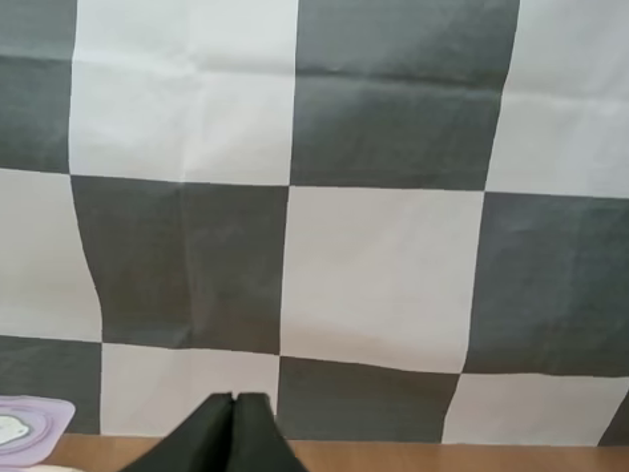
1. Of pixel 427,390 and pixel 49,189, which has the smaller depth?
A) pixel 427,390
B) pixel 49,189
B)
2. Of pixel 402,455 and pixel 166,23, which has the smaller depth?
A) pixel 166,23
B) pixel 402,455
A)
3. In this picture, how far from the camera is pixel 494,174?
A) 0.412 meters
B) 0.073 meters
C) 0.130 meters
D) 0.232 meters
A)
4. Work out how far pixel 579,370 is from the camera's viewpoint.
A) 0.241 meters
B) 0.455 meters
B)
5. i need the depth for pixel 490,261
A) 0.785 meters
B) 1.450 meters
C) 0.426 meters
C)
